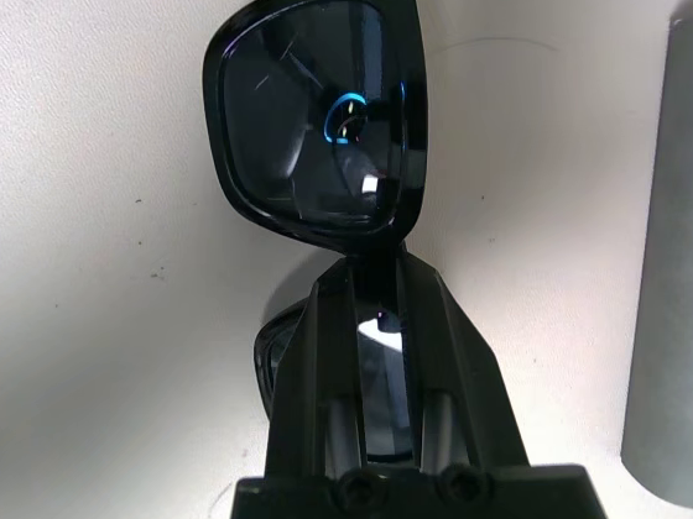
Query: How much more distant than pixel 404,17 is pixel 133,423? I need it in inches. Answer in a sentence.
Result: Pixel 133,423 sits deeper in the scene than pixel 404,17, by 1.8 inches.
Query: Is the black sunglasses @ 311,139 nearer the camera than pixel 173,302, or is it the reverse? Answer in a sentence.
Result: Looking at the black sunglasses @ 311,139 and pixel 173,302, what sits nearer the lens is the black sunglasses @ 311,139.
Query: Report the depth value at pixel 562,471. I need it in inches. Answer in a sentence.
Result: Pixel 562,471 lies at roughly 2.5 inches from the camera.
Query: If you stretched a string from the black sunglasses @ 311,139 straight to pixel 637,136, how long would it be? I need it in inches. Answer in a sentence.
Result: distance from the black sunglasses @ 311,139 to pixel 637,136 is roughly 4.1 inches
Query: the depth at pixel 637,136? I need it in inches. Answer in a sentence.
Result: Pixel 637,136 sits 5.9 inches from the camera.
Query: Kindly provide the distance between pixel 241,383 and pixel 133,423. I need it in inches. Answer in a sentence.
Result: The distance from pixel 241,383 to pixel 133,423 is 1.5 inches.
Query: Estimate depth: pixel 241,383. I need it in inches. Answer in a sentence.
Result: The image puts pixel 241,383 at a depth of 6.3 inches.
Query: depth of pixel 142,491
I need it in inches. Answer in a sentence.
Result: In this image, the depth of pixel 142,491 is roughly 6.5 inches.
